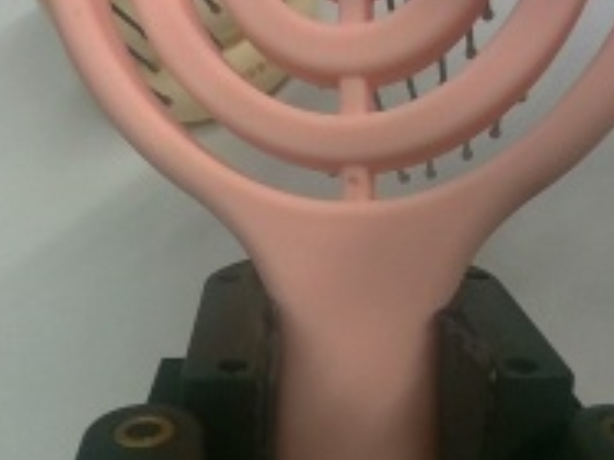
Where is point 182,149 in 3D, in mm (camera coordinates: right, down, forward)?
(-15, -10, 88)

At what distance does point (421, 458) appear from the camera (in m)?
0.09

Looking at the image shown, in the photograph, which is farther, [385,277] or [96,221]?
[96,221]

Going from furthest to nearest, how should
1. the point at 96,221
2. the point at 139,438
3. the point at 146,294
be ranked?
the point at 96,221 → the point at 146,294 → the point at 139,438

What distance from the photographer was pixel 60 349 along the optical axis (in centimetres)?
23.2

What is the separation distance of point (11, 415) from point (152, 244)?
2.94 inches

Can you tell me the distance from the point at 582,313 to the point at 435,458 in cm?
14.4

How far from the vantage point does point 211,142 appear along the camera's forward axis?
10.99 inches

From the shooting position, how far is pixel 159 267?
0.25 m

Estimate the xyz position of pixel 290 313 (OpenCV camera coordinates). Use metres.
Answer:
(-0.002, 0.010, 0.087)

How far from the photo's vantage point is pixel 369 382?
0.09m

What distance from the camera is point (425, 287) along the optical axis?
86 millimetres

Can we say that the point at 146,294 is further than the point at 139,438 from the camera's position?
Yes

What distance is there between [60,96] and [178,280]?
11.8 cm

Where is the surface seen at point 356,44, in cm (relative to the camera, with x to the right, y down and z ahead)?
(0.6, -2.2, 8.7)

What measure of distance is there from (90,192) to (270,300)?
20.1cm

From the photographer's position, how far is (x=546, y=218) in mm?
237

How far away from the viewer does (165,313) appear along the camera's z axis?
0.773 feet

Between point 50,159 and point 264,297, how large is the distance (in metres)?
0.22

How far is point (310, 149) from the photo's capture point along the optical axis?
0.286 ft

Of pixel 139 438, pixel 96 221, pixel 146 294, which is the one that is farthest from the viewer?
pixel 96 221
